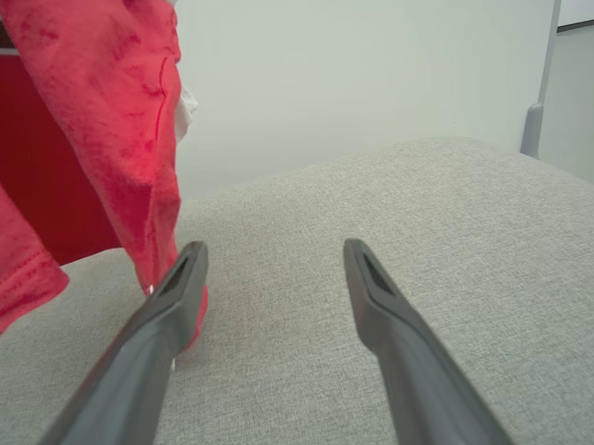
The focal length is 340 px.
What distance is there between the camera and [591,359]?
18.8 cm

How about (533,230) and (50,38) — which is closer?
(50,38)

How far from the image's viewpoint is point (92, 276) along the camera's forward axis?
1.031ft

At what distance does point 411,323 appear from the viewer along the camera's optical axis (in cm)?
7.9

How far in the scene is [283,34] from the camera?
65.6 cm

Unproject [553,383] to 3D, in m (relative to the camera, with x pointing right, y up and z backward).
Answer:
(0.129, -0.081, -0.181)

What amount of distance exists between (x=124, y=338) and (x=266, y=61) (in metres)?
0.70

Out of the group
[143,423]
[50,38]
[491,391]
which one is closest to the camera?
[143,423]

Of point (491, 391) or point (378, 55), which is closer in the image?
point (491, 391)

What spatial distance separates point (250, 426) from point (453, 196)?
0.27 metres

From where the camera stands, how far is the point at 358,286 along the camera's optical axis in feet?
0.31

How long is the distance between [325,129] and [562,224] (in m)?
0.55

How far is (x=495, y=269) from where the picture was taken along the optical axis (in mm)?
252

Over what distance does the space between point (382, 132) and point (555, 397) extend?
69.0cm

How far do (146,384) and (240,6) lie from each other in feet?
2.32

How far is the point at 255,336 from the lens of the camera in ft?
0.76

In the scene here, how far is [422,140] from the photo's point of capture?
0.50 metres

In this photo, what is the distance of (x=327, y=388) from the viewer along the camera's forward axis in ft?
0.65

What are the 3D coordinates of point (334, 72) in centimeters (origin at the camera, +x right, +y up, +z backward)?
(7.7, 30.9, -71.2)

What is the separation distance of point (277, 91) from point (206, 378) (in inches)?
24.35

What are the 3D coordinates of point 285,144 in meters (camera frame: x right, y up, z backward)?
(-0.027, 0.175, -0.763)

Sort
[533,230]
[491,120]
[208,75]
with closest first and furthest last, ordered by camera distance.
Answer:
1. [533,230]
2. [208,75]
3. [491,120]
